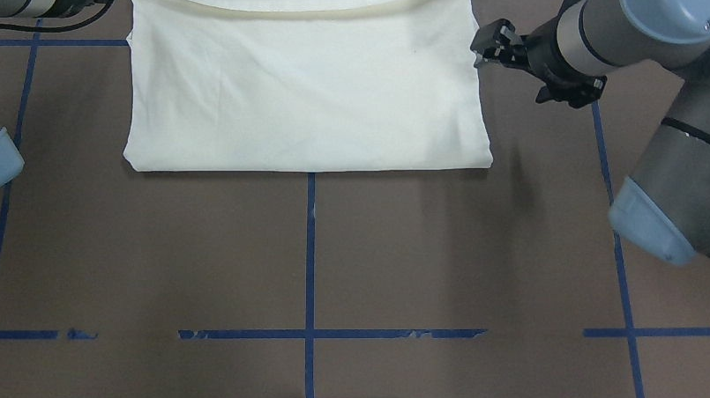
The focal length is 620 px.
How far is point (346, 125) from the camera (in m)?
0.846
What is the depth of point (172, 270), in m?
0.787
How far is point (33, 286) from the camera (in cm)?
77.1
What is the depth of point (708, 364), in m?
0.755
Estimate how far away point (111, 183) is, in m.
0.820
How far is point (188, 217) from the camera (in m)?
0.808
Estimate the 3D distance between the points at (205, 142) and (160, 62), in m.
0.137
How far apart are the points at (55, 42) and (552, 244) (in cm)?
74.4
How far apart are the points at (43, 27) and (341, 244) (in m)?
0.533
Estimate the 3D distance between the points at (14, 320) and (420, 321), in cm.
50.1
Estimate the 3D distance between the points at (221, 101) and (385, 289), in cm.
33.2
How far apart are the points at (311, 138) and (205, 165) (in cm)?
14.6
